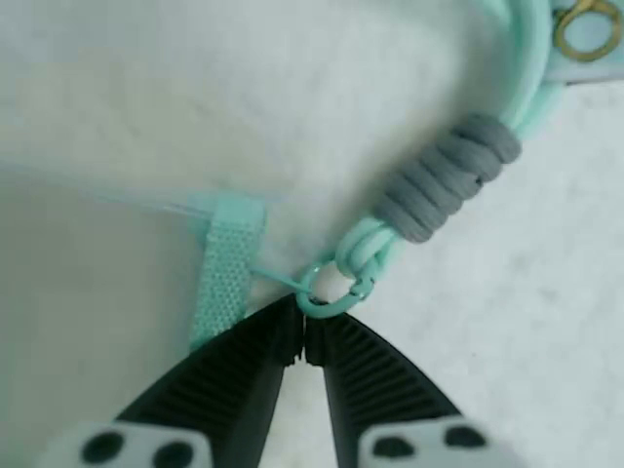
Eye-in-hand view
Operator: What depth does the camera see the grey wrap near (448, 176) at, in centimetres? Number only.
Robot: 12.6
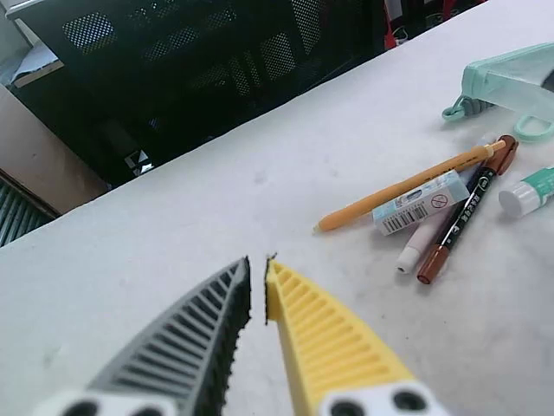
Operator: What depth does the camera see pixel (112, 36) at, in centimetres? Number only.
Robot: 46.8
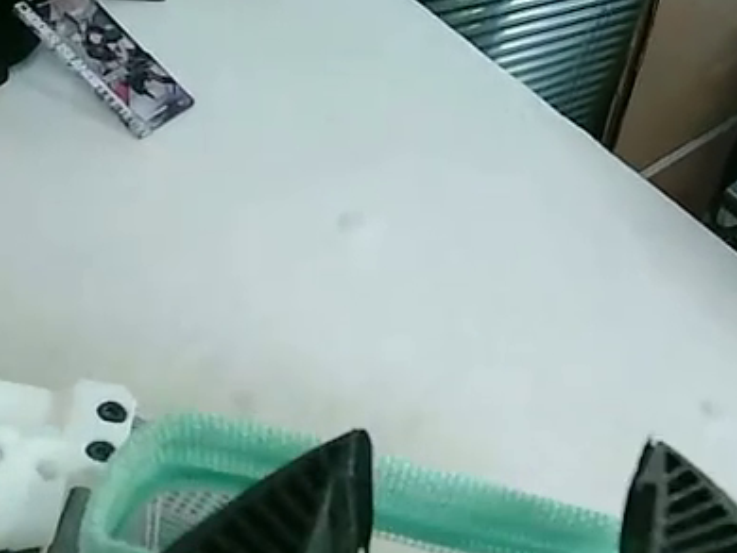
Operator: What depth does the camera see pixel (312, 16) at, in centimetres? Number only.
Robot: 64.2
